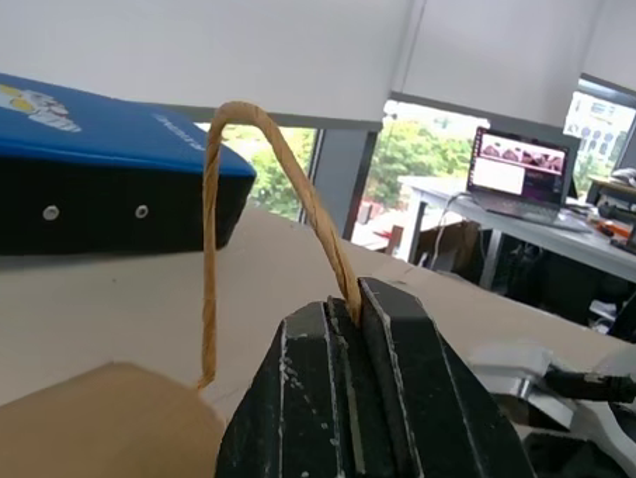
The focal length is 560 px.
**Give the depth of the spot at (320, 360) relative to the camera. In inches, please. Leave out the unit.**
2.7

**What's the camera depth reading for the spot at (249, 399), in inches? Leave out the unit.**
2.6

**If I'm looking through this camera, how far away is the spot at (545, 401), in inches? Leave out the unit.**
9.4

**Please estimate how far the spot at (553, 397) lies from the spot at (249, 399). In inches, please. Leave out the unit.**
8.4

